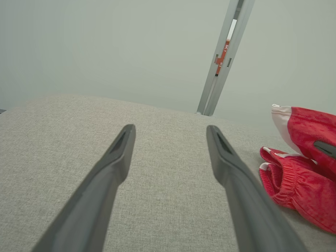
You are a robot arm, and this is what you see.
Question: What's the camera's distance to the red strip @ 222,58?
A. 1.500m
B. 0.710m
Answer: B.

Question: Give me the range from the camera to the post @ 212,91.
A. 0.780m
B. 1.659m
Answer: A.

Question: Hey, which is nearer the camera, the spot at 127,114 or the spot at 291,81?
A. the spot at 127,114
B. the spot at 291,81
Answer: A.

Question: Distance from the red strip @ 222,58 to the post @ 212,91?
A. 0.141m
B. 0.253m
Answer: A.

